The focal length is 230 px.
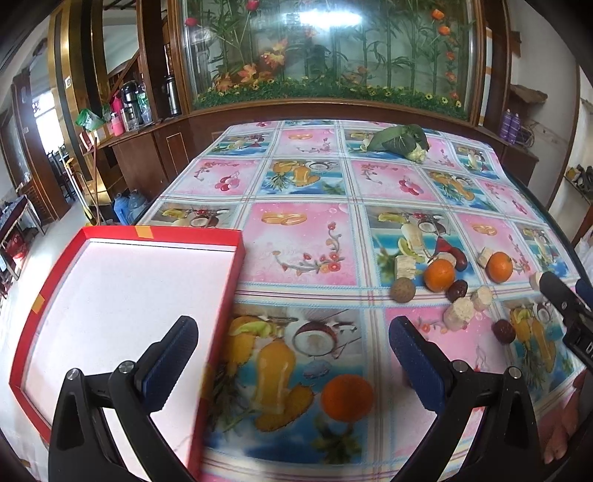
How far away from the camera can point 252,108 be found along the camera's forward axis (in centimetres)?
106.2

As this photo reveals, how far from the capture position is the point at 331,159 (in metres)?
0.39

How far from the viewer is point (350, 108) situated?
1.02m

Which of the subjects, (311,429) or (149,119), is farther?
(149,119)

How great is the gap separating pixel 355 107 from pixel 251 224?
1.10 m

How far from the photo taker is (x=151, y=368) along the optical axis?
6.3 centimetres

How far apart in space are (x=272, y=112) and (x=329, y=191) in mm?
1034

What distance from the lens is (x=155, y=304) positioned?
0.591ft

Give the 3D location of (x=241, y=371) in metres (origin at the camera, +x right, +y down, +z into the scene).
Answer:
(-0.039, 0.089, 0.149)

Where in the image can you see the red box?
(237, 259)

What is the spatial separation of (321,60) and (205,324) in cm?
135.2

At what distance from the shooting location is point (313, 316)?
180 mm

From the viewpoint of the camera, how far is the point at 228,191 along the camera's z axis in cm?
32.5

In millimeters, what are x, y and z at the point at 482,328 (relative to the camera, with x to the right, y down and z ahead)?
(176, 72, 150)

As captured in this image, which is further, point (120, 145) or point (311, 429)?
point (120, 145)

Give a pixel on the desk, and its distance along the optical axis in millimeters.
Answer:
[297, 237], 248 millimeters

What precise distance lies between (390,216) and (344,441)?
24.6cm

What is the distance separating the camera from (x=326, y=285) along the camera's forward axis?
20.2 centimetres
